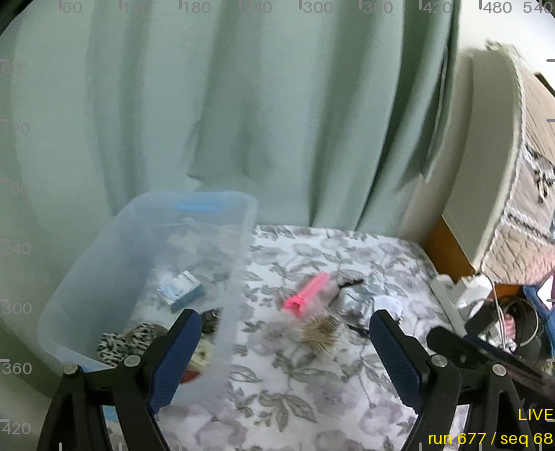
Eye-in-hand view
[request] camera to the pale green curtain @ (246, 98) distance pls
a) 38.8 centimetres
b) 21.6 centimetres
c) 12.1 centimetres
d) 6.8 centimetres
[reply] a
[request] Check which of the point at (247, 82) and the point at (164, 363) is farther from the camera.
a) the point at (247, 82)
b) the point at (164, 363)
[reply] a
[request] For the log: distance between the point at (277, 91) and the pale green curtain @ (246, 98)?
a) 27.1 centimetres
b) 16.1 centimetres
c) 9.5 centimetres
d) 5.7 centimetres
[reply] d
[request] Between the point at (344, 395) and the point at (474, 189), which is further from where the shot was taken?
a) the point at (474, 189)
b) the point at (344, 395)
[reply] a
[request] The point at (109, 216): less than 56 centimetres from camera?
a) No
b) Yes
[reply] b
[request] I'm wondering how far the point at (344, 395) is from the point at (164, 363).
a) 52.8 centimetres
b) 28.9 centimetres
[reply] b
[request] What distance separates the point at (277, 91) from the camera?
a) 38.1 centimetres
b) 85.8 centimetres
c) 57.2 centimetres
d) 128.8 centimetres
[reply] a
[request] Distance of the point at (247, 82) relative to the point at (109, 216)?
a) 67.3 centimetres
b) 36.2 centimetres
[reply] b
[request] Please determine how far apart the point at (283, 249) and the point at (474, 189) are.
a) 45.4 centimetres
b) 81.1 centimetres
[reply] a
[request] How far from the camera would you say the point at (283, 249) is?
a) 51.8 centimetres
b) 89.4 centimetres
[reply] a
